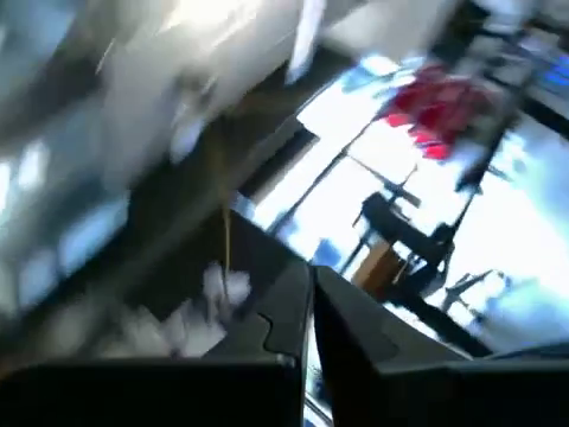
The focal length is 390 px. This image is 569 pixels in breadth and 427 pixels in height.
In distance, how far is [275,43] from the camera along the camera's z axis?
9.312 ft

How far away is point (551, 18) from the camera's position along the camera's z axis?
8.556ft

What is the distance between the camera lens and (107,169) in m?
2.329

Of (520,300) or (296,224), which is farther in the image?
(296,224)

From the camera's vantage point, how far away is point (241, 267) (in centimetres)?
302.4

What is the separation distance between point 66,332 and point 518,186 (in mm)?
3617

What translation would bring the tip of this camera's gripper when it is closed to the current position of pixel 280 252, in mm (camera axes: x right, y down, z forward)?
(-43, 291, 2988)

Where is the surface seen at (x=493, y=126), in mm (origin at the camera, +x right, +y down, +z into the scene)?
(770, -321, 1428)

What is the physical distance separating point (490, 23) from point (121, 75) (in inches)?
96.98

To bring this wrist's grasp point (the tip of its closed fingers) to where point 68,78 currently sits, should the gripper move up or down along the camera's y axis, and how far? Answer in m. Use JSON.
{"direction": "up", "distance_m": 0.681}

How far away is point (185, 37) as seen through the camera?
2.261m

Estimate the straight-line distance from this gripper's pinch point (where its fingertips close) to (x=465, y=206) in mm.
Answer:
1205

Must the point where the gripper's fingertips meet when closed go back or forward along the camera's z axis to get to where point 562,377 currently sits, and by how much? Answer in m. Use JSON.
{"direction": "back", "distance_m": 0.074}

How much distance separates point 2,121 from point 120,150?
0.669m

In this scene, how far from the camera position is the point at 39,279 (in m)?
2.328

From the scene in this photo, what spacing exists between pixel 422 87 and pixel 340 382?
9.961 feet

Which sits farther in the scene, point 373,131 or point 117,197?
point 373,131

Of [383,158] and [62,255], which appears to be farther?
[383,158]

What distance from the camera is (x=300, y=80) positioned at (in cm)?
313.1

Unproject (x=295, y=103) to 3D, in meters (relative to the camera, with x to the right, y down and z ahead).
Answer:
(0.089, -0.886, 3.116)

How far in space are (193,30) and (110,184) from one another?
107.7cm

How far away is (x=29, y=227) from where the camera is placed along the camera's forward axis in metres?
2.106

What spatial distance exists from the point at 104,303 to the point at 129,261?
31.6 cm

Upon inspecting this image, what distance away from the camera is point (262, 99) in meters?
3.091

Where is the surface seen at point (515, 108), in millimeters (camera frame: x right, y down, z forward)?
(881, -401, 1482)
